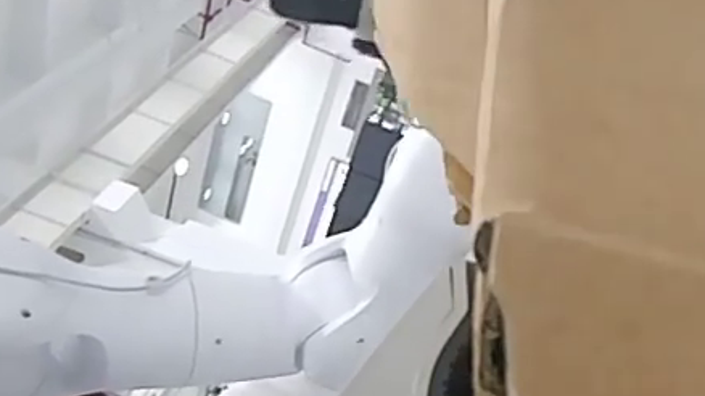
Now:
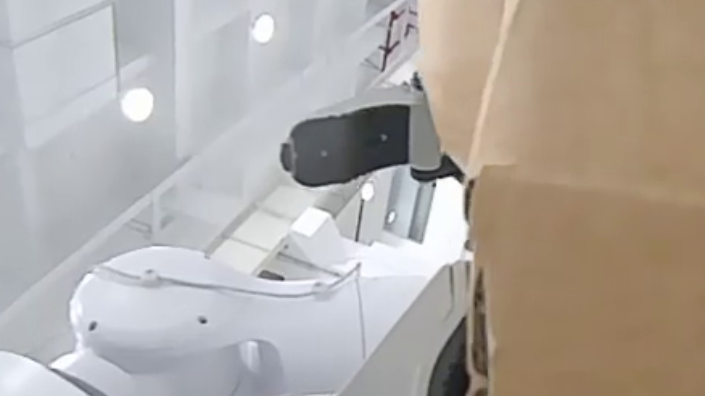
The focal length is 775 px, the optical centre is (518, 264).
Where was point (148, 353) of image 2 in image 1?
out of view
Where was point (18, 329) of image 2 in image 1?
out of view
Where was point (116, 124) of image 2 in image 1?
out of view
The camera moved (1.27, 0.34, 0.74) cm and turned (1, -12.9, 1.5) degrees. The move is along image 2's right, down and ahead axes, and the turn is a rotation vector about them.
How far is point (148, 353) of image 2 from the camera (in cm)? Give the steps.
Same point in image 1: out of view, so can't triangulate
Depth: about 52.0 cm
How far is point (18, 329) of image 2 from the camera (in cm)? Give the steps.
Same point in image 1: out of view, so can't triangulate
Depth: about 441.8 cm
